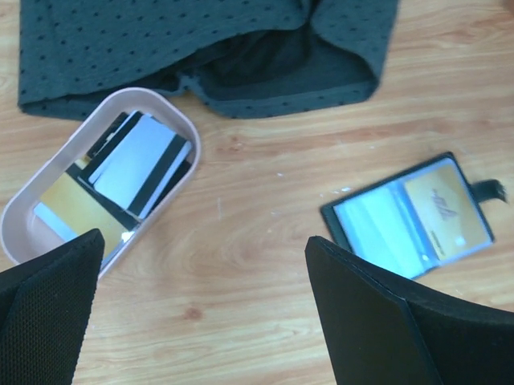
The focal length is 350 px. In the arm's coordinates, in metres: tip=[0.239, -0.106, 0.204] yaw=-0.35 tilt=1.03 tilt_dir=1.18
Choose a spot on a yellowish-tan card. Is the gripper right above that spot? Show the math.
Yellowish-tan card: at (450, 218)
Where the gripper would land: (195, 246)
Offset right in the image ≈ 0.255 m
Offset up in the image ≈ 0.031 m
Image right, in the arm's axes = (cos(yaw), sin(yaw)) = (cos(-0.35), sin(-0.35)) = (0.939, -0.343)
Image up, in the arm's axes = (-sin(yaw), cos(yaw)) = (0.343, 0.939)
Move = offset right × image right + offset up × image up = 0.255 × (0.939, -0.343) + 0.031 × (0.343, 0.939) = (0.250, -0.058) m
New position = tip + move = (0.239, -0.106) + (0.250, -0.058) = (0.489, -0.164) m
Distance to move = √(0.250² + (-0.058)²) = 0.257 m
Lined up (within 0.02 m)? 0.257 ≥ 0.02, so no
